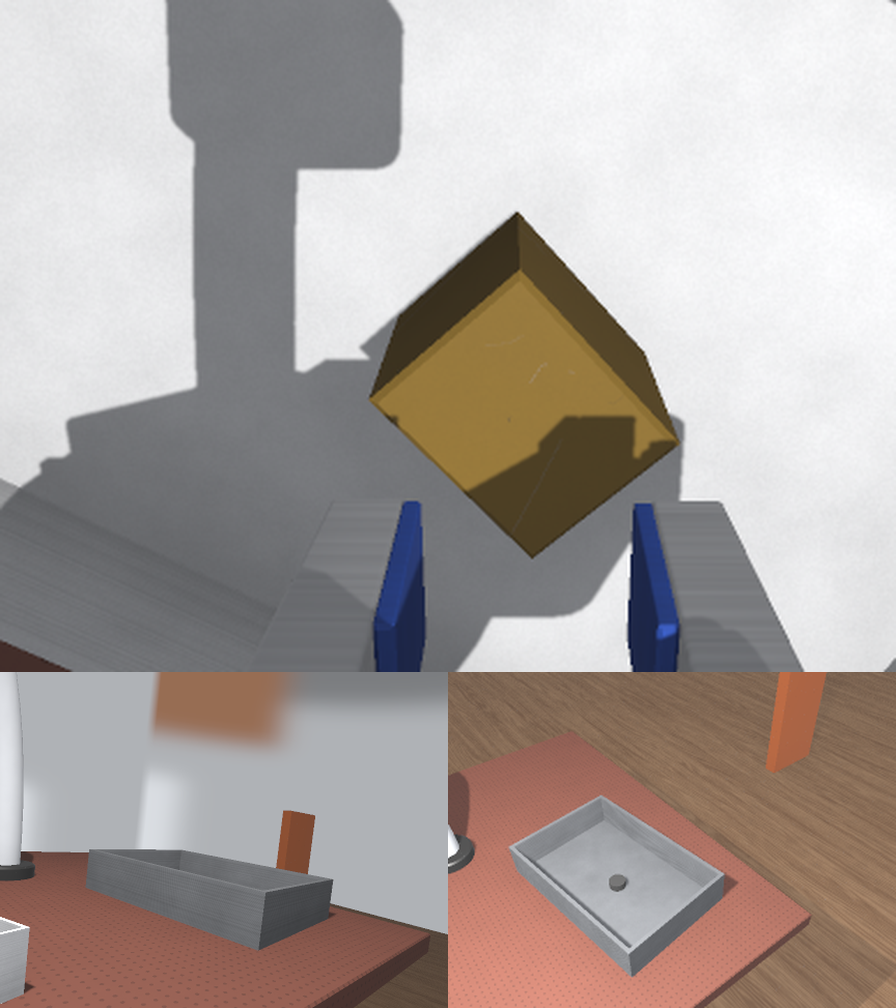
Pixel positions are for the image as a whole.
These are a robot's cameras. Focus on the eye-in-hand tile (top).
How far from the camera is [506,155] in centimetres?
19.5

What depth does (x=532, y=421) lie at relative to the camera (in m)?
0.161

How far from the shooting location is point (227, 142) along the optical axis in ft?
0.650

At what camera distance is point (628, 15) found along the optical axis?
185 millimetres

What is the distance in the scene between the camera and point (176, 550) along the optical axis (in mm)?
230

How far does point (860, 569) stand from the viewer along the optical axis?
22.2 cm

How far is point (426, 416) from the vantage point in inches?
6.38

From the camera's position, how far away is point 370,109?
19.4 centimetres

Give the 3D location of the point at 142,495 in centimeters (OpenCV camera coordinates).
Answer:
(-7.0, 3.7, 22.6)

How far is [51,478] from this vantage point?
22.6cm

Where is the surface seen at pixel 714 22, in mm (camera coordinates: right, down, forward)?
(52, -61, 184)

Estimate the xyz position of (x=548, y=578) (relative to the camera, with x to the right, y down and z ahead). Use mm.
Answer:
(24, 58, 227)
